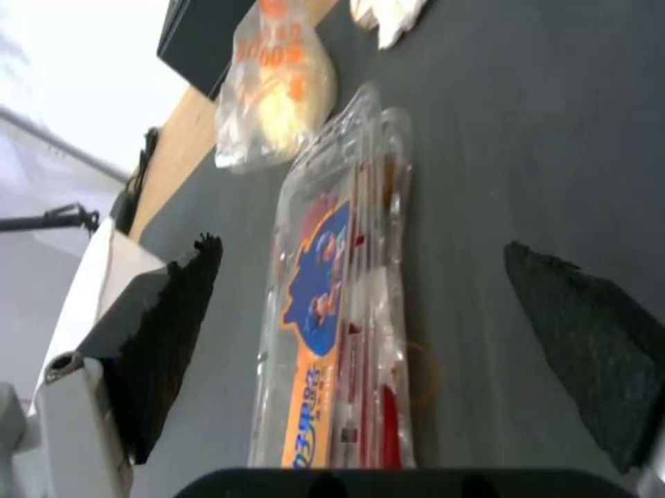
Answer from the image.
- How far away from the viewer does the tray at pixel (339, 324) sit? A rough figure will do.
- Approx. 17 centimeters
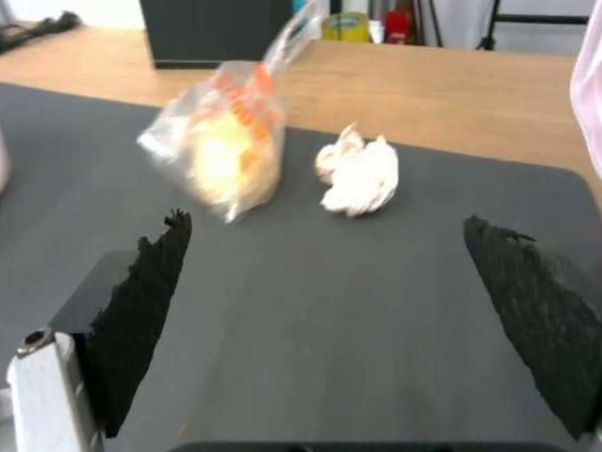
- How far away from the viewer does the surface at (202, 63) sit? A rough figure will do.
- Approx. 50 centimeters
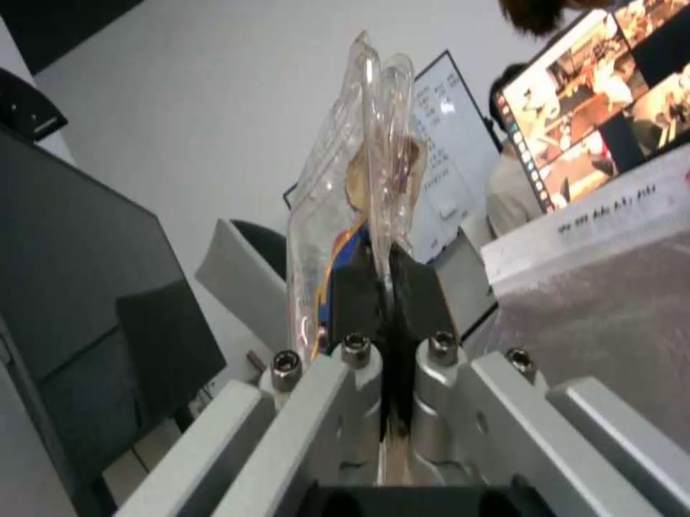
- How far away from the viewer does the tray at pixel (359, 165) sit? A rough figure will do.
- Approx. 14 centimeters
